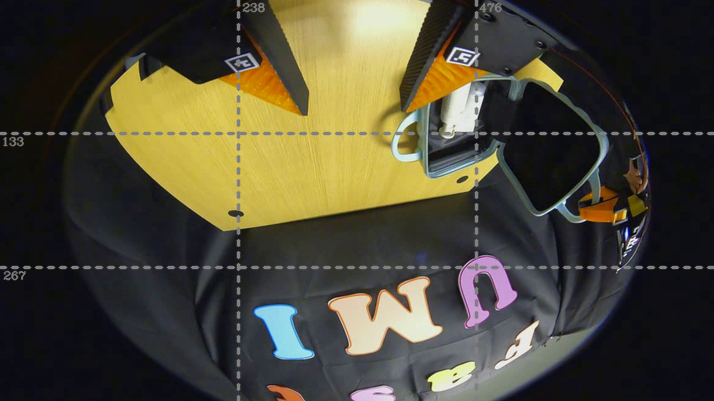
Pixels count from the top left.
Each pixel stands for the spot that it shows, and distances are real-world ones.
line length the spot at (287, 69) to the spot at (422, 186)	0.696 metres.
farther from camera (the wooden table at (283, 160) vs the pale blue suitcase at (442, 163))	The pale blue suitcase.
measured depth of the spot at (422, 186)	0.718 metres.
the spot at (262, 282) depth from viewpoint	0.610 metres.
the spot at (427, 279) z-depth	0.620 metres.
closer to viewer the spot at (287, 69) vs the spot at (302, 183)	The spot at (287, 69).
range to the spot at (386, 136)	0.433 metres.
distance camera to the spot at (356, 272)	0.654 metres.
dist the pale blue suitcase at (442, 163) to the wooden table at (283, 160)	0.416 metres.
